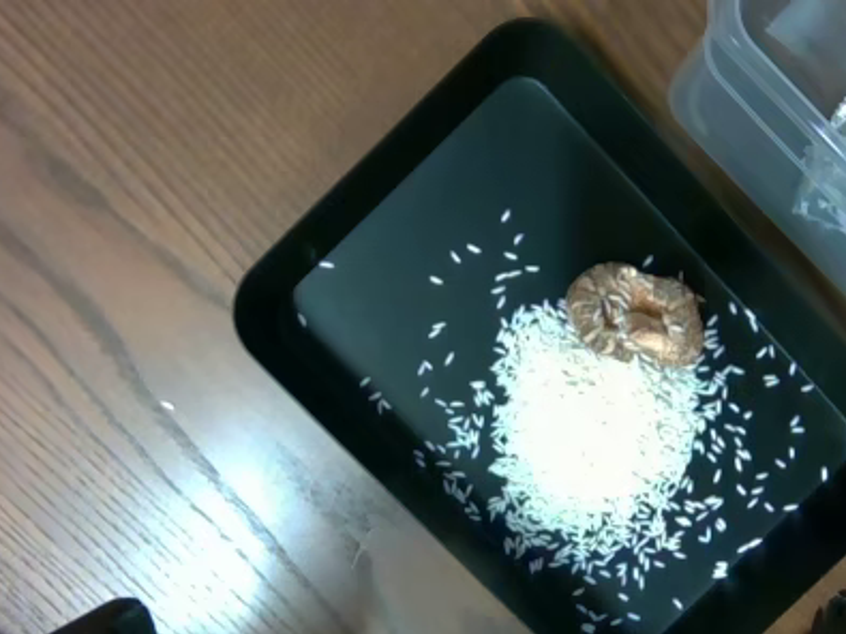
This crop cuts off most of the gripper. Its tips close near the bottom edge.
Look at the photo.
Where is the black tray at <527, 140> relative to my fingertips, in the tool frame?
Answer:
right by 19 millimetres, up by 33 millimetres, forward by 268 millimetres
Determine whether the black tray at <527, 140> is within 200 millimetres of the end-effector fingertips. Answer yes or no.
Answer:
no
